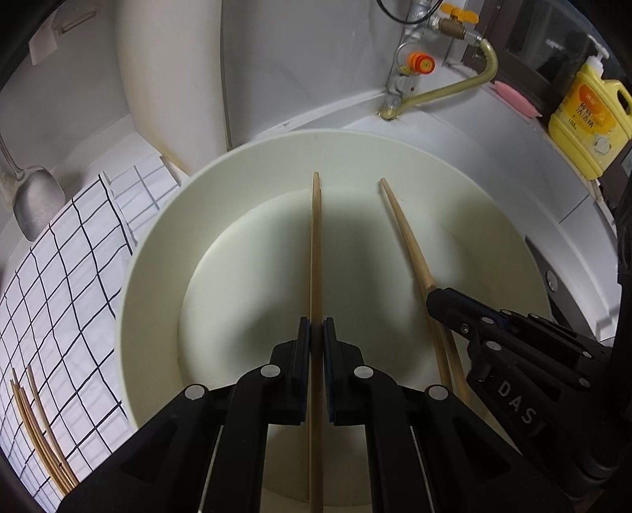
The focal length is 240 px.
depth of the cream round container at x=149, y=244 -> 11 cm
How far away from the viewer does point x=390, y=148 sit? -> 18 cm
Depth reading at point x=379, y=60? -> 26 cm
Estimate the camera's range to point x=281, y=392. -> 7 cm
